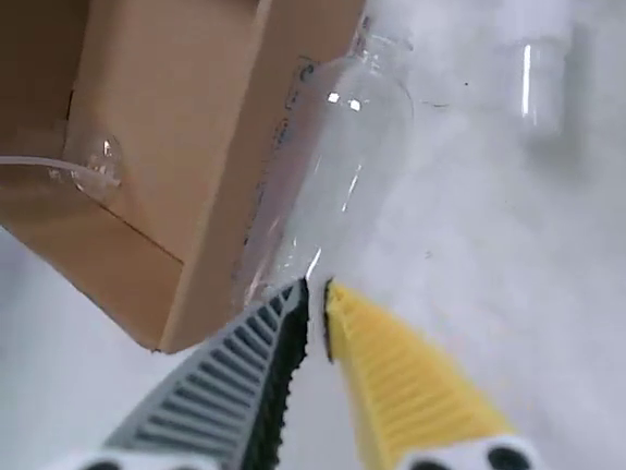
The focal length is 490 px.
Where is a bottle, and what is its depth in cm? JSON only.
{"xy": [534, 21], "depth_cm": 17.0}
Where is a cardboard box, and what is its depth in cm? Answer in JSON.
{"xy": [172, 55], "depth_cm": 28.8}
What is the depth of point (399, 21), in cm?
20.2
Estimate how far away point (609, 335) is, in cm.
17.6
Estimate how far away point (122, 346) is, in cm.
34.8
